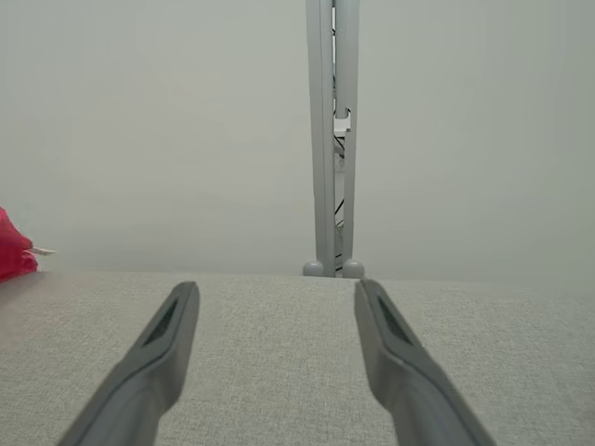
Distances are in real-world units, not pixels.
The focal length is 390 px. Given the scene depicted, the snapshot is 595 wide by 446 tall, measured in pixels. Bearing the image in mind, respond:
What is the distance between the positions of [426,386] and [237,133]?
1.995 feet

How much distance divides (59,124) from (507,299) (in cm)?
73.6

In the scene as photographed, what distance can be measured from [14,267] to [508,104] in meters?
0.693

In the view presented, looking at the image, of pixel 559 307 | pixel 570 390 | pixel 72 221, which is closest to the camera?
pixel 570 390

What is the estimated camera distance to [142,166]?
0.684 m

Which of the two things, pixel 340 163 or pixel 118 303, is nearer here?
pixel 118 303

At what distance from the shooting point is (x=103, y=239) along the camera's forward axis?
75.4 centimetres

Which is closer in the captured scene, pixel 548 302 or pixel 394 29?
pixel 548 302

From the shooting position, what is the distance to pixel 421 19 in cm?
55.6

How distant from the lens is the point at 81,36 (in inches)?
24.22

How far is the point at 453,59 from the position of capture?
56.7 cm

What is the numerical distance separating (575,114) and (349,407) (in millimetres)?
552

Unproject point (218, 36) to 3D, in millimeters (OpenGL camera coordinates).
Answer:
(-119, 276, -591)

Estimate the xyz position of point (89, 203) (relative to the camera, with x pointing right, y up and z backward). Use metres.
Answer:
(-0.404, 0.038, -0.729)

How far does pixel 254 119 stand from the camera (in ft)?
2.062

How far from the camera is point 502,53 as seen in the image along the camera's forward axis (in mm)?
556

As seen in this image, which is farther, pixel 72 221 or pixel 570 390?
pixel 72 221

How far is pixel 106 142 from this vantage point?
2.219 feet

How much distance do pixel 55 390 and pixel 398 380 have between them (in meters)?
0.278

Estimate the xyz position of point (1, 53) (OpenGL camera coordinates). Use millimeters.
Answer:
(-503, 290, -640)

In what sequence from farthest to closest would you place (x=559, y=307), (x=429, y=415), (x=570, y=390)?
(x=559, y=307) → (x=570, y=390) → (x=429, y=415)

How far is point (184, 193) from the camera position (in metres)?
0.694

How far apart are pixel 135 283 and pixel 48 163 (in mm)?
443
